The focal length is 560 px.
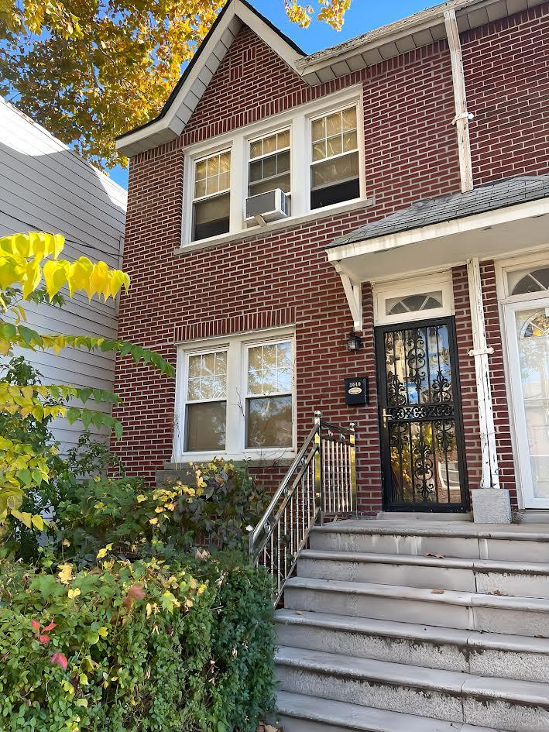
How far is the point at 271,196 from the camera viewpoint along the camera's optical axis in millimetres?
7578

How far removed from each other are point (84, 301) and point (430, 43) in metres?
6.30

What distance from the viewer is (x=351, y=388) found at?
21.2 feet

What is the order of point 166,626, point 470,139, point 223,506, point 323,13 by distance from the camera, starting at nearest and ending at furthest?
point 166,626, point 223,506, point 470,139, point 323,13

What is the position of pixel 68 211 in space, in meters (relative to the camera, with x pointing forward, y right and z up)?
(9.38, -3.46, 2.59)

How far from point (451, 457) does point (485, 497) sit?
669 mm

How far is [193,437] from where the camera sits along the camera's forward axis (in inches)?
311

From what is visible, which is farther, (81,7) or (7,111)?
(81,7)

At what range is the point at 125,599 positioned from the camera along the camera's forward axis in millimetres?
2639

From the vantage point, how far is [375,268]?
6.25 m

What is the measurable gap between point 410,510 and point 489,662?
7.93 feet

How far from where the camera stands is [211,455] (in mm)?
7594

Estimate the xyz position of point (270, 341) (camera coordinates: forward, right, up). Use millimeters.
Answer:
(7473, -52, 321)

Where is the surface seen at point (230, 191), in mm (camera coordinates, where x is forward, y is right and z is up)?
(8383, -662, 2613)

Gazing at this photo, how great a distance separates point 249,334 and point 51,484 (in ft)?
10.9

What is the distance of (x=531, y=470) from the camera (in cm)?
554

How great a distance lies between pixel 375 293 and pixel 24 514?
16.0 feet

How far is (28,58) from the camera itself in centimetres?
1525

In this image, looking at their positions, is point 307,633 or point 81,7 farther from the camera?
point 81,7

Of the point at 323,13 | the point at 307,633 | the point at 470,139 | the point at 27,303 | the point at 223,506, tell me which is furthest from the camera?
the point at 323,13

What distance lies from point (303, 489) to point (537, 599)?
2.05 metres

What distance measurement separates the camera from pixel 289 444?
702 centimetres

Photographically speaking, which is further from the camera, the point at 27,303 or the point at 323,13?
the point at 323,13
